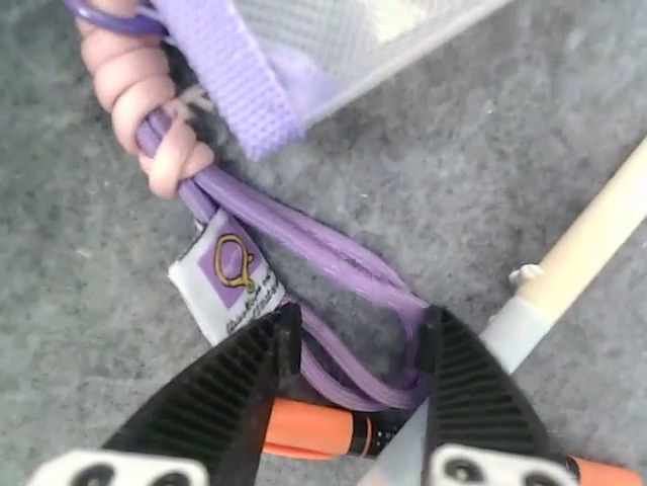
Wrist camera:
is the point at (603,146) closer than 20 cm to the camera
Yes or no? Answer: Yes
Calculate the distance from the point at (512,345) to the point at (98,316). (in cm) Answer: Best guess: 10.6 cm.
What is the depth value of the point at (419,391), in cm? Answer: The camera is 13.2 cm from the point at (419,391).
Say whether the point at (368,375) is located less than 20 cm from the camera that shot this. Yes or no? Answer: Yes
